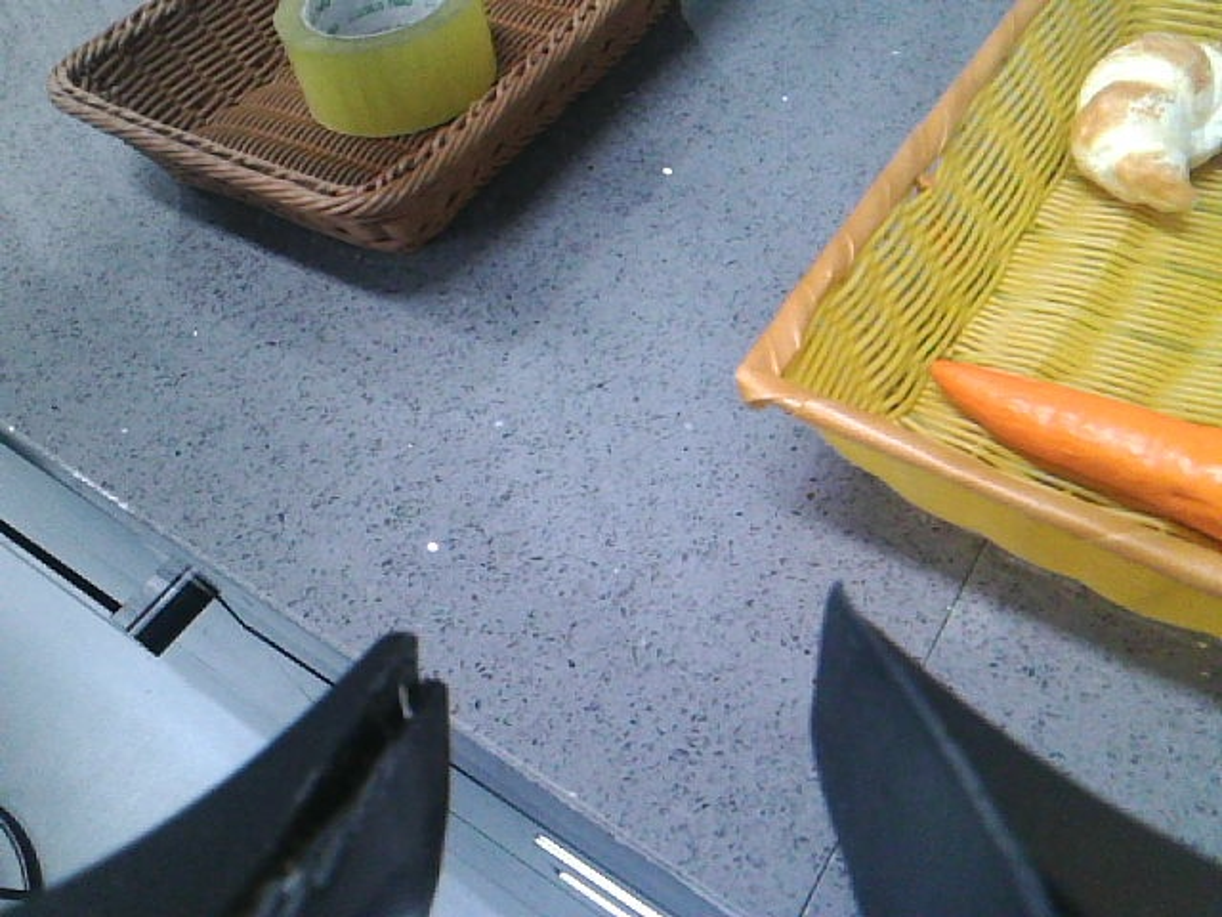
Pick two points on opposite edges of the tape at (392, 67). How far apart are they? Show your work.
True size ≈ 10.6 cm
Edge pixels: (293, 68), (495, 68)
Size in pixels = 495 − 293 = 202 px
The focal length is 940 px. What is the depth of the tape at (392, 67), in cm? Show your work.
Depth = focal length × true size ÷ size in pixels = 940 × 10.6 ÷ 202 = 49.3 cm
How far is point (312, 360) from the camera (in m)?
0.435
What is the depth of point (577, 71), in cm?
49.3
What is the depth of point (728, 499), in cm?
36.2
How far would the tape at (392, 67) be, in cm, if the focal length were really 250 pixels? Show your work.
Depth = focal length × true size ÷ size in pixels = 250 × 10.6 ÷ 202 = 13.1 cm
